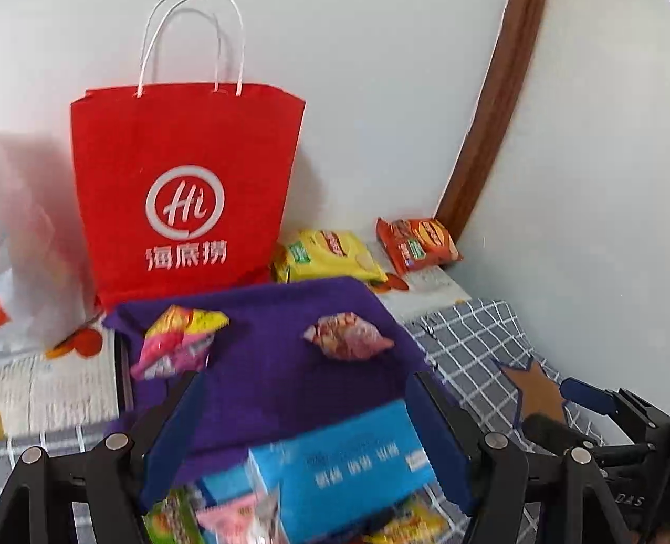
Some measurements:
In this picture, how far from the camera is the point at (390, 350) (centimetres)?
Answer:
The point at (390, 350) sits about 39.3 cm away.
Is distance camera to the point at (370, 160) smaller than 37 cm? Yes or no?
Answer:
no
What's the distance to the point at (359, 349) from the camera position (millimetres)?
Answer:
Close to 360 mm.
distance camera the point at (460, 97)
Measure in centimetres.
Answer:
Its depth is about 54.4 cm.
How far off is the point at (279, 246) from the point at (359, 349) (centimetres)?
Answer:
I'd say 20.6 cm.
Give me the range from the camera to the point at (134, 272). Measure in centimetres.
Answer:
Looks like 31.4 cm.
